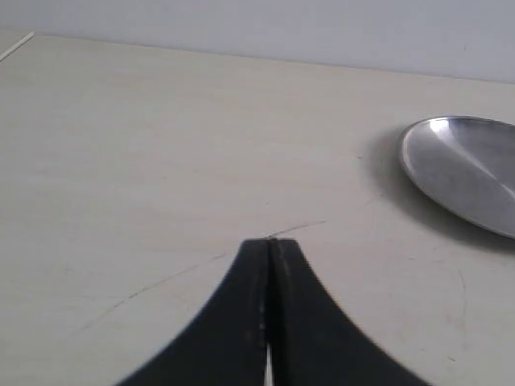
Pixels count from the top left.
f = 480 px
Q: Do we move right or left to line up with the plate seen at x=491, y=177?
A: right
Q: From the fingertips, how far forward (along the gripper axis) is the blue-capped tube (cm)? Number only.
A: Not in the image.
